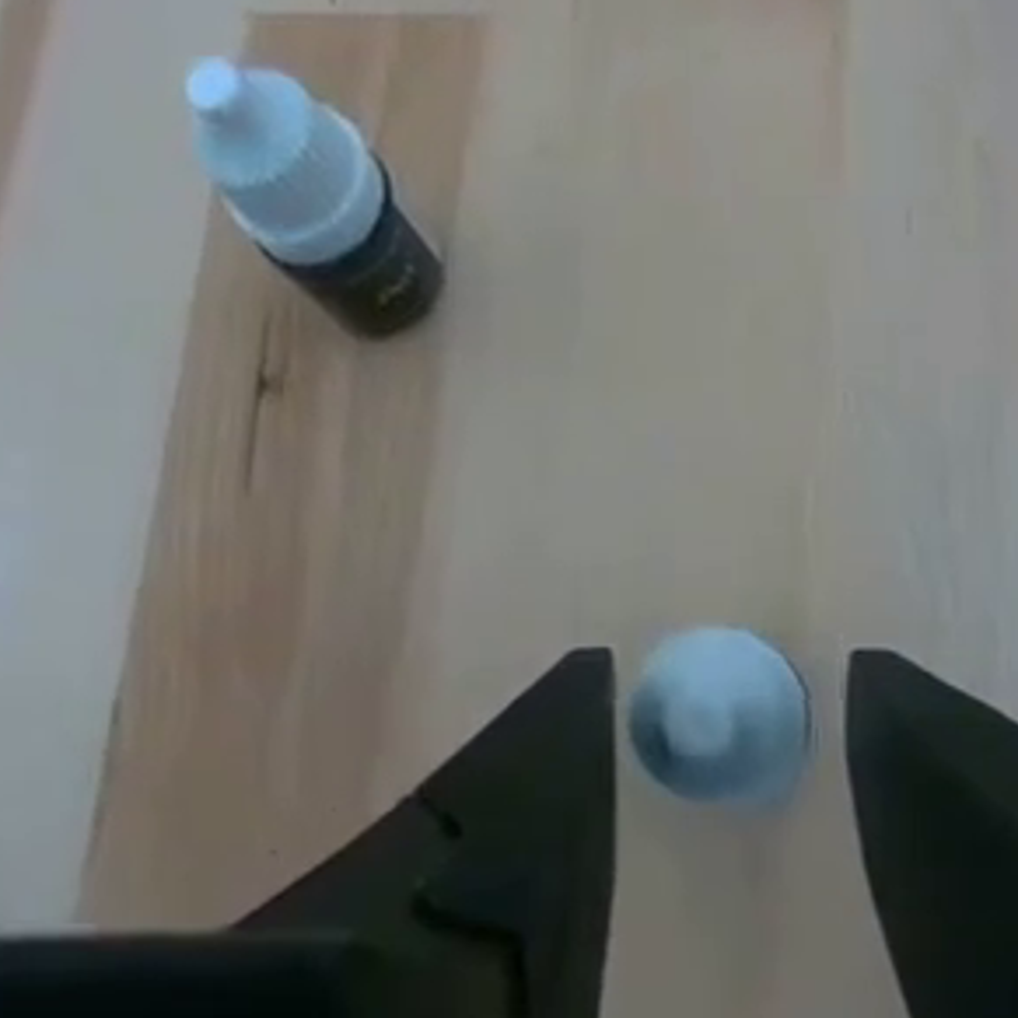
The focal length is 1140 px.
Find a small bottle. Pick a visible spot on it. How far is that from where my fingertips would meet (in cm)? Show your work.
Where the fingertips would meet: at (731, 692), depth ≈ 10.9 cm
Small bottle: at (295, 173), depth ≈ 12.2 cm
Ahead = object depth − fingertip depth = 12.2 − 10.9 = 1.3 cm
Right of the fingertips ≈ -4.5 cm
Down from the fingertips ≈ -5.3 cm
Straight-line distance = √(ahead² + right² + down²) = √(1.3² + (-4.5)² + (-5.3)²) = 7.1 cm
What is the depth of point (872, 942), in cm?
13.4
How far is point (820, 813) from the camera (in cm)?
13.8
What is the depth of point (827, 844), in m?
0.14
